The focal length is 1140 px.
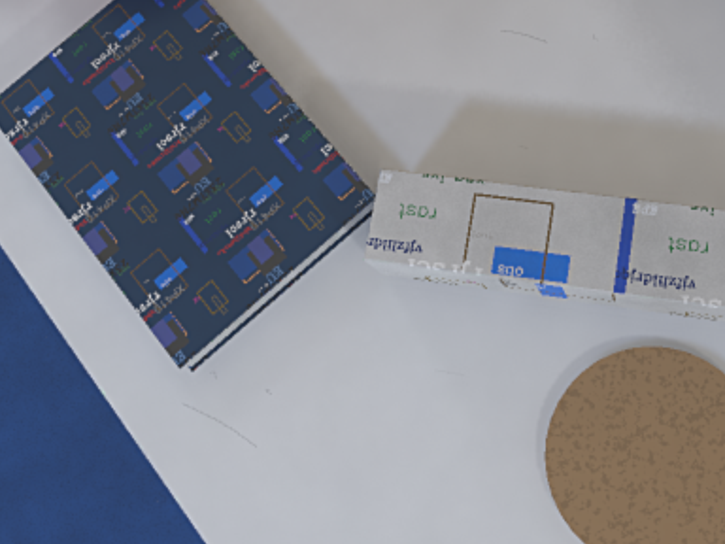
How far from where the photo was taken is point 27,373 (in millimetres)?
1516

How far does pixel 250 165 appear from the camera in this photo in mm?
554

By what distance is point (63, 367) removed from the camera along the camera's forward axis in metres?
1.505

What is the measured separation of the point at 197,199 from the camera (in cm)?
55.7

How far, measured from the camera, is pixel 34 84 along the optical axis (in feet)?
1.938

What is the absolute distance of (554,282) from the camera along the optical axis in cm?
48.4

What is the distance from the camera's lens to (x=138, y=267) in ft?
1.830
